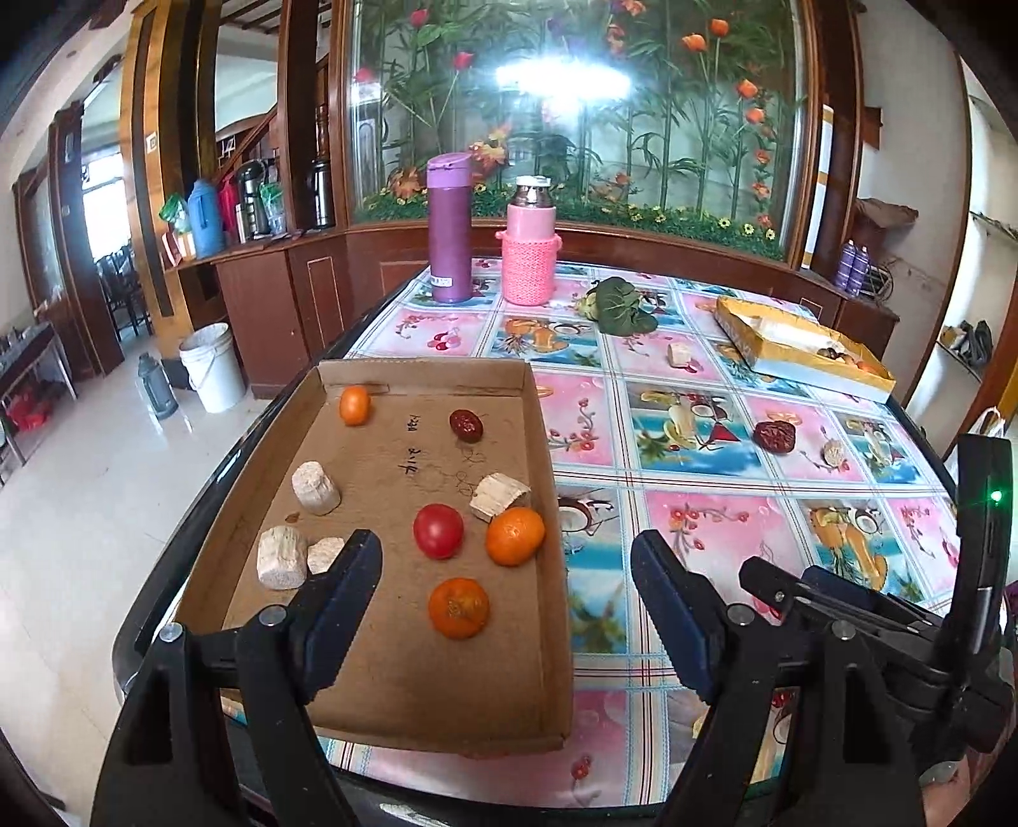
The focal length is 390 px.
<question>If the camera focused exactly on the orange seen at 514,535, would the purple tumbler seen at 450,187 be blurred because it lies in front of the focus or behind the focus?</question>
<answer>behind the focus</answer>
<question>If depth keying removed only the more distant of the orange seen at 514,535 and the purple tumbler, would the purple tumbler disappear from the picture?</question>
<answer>yes</answer>
